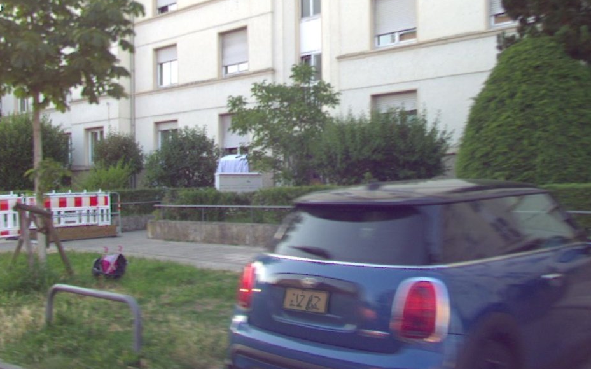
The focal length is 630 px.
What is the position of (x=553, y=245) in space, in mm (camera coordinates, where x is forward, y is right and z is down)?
(4124, 1669, 381)

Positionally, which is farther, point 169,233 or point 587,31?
point 169,233

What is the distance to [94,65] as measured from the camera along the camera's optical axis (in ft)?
25.9

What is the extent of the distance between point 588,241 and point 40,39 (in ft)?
20.3

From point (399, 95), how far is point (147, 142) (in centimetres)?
1248

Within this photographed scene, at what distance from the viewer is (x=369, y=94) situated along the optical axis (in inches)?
763

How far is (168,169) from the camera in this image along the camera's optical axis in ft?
68.9

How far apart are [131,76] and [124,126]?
752 inches

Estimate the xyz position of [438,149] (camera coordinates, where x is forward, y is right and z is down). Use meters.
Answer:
(14.35, 3.23, -0.78)

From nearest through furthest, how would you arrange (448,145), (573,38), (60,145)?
(573,38)
(448,145)
(60,145)

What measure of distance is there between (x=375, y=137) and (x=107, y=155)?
46.8 feet

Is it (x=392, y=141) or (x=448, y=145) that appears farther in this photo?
(x=448, y=145)

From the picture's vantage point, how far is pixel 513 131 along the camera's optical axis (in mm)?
10619

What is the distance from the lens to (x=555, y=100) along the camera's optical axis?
1044 cm

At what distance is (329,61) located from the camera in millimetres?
20504

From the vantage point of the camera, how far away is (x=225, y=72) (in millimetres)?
24164

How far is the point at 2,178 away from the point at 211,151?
10.2 m

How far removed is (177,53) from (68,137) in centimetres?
652

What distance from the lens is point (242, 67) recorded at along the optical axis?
25.2 meters

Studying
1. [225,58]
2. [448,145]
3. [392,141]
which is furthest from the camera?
[225,58]

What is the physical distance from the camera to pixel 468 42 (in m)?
17.2

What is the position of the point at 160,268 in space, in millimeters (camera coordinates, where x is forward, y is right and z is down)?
(9039, -1926, 1160)

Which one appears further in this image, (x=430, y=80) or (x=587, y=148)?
(x=430, y=80)
